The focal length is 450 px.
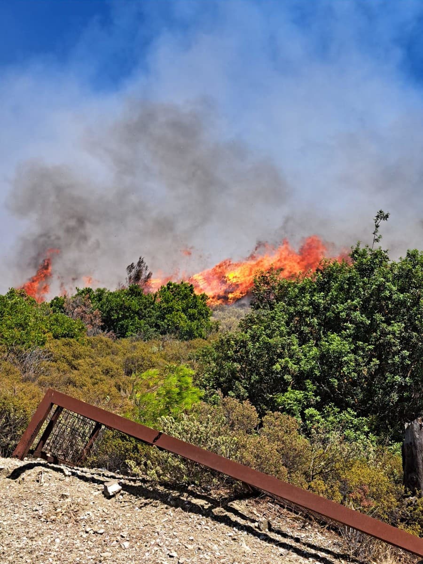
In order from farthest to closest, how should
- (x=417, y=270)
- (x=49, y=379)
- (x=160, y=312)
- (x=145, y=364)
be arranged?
1. (x=160, y=312)
2. (x=145, y=364)
3. (x=49, y=379)
4. (x=417, y=270)

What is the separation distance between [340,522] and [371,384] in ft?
20.9

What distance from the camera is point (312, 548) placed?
4.53m

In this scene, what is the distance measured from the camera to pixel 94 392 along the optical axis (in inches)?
520

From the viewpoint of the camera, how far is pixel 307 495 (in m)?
4.23

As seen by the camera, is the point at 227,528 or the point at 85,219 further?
the point at 85,219

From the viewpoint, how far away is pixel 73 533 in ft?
14.1

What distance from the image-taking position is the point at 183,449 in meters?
4.77

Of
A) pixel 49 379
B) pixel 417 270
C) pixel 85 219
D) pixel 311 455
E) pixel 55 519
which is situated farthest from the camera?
pixel 85 219

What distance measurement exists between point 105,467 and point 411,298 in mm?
7957

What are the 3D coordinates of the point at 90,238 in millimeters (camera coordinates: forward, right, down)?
(69938, -18589, -6631)

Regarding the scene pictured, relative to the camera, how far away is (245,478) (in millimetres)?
4473

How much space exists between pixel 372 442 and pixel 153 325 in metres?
19.9

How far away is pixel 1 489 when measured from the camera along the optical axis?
5020mm

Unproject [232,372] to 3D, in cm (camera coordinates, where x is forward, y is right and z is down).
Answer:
(1153, 53, 229)

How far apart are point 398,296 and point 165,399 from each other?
6056 mm

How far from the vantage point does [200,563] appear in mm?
3992

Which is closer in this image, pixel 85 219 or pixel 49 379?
pixel 49 379

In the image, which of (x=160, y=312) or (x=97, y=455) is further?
(x=160, y=312)

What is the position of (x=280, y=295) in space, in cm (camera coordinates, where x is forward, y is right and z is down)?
(1355, 207, 40)

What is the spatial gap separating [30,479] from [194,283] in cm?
5386

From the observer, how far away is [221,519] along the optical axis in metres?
4.83

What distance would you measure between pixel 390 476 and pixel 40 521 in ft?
15.0
